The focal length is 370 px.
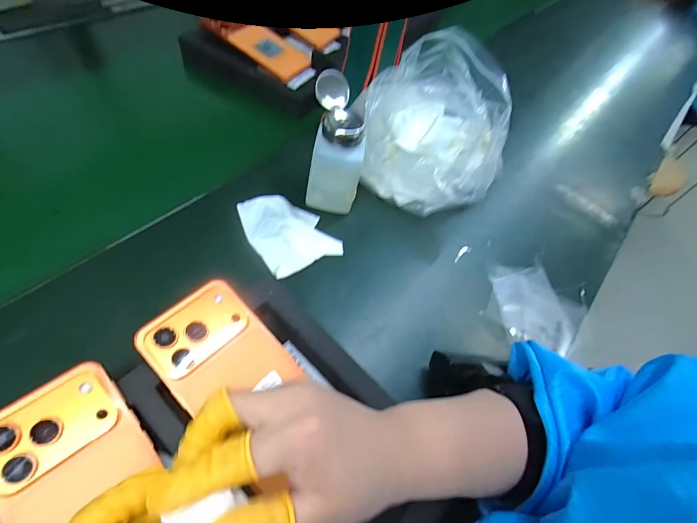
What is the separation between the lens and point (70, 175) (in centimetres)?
70.4

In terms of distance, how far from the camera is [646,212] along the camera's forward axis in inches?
66.50

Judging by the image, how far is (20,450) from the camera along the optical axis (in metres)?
0.22

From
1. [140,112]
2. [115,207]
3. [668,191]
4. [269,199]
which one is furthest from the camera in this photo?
[668,191]

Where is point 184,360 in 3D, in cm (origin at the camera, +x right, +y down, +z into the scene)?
(-11.8, 7.1, 26.3)

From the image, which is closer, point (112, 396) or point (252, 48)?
point (112, 396)

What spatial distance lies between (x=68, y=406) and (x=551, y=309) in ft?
1.42

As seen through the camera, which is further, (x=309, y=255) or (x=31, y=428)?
(x=309, y=255)

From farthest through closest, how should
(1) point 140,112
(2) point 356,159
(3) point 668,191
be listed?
1. (3) point 668,191
2. (1) point 140,112
3. (2) point 356,159

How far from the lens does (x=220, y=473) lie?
0.514 feet

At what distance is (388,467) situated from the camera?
0.612ft

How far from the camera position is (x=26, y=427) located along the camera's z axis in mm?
221

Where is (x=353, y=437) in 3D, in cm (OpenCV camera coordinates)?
(0.2, 8.7, 18.0)

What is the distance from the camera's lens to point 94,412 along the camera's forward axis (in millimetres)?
236

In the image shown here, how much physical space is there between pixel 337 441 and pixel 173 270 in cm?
27.3

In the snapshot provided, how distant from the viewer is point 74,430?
229mm

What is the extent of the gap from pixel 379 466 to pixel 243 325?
0.15 meters

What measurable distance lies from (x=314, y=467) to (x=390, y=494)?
4.8 centimetres

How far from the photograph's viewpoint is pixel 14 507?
207 millimetres

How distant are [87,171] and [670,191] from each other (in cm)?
154.6

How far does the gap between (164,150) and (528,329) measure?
73.8 cm

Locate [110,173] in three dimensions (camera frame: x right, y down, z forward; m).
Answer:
(-0.479, -0.178, 0.736)

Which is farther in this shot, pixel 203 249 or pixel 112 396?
pixel 203 249
